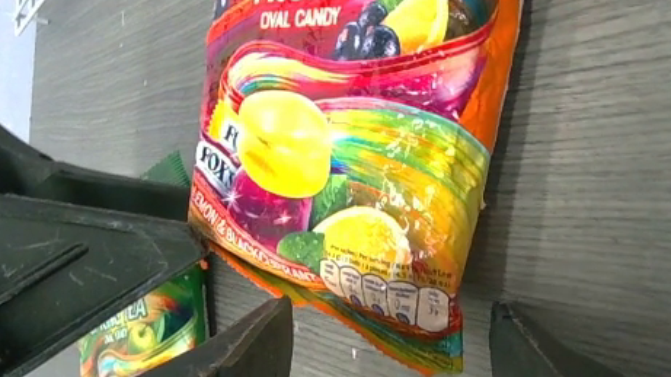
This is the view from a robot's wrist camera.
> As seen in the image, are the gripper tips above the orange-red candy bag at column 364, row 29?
no
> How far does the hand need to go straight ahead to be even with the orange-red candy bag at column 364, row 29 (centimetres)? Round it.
5 centimetres
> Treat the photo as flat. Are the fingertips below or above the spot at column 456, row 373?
above
